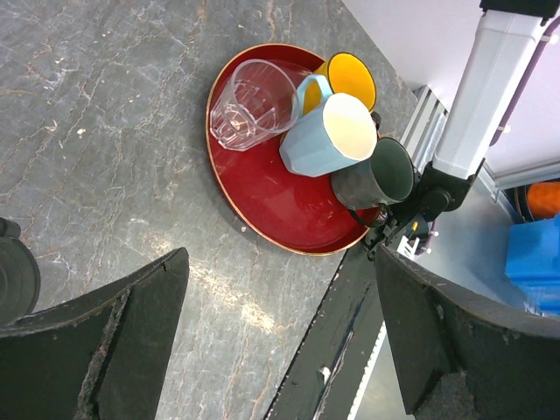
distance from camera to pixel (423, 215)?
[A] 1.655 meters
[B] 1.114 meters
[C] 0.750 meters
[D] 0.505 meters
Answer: [D]
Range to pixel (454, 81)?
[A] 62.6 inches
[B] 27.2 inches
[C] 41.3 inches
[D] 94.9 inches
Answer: [B]
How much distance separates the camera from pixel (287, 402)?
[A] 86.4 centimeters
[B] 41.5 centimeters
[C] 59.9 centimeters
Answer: [B]
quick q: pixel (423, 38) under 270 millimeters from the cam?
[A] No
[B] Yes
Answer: [A]
